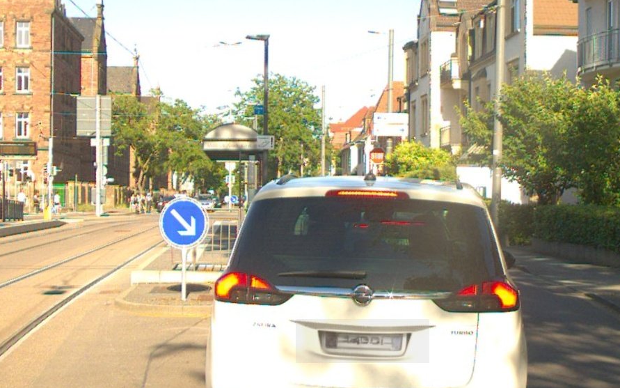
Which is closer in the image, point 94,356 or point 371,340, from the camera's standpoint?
point 371,340

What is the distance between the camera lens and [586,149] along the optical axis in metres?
29.5

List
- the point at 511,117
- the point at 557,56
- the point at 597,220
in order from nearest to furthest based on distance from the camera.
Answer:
the point at 597,220
the point at 511,117
the point at 557,56

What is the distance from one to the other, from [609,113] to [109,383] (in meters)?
21.1

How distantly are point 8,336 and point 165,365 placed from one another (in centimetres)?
290

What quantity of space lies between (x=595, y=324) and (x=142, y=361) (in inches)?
258

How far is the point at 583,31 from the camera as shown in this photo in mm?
40674

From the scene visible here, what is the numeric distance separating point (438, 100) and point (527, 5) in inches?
690

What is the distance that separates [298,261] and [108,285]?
44.3 feet

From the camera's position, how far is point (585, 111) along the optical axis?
29.3 metres

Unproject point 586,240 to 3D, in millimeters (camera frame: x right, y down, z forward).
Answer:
(6532, 1051, 26508)

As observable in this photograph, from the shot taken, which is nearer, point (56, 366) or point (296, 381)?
point (296, 381)

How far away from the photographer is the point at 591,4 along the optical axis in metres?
39.5

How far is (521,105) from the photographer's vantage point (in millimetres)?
34135

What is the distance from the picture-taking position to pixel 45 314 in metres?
14.7

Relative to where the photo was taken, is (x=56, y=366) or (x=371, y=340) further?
(x=56, y=366)

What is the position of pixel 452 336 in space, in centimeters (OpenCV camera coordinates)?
(74, 70, 581)

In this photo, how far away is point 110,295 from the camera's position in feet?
56.1

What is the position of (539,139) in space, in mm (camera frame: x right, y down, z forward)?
(6928, -1562, 33817)

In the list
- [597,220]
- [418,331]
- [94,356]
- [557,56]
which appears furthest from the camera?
[557,56]

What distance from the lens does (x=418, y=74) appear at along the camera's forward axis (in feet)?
234

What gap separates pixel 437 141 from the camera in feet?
220

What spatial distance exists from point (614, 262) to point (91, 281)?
11.6 meters
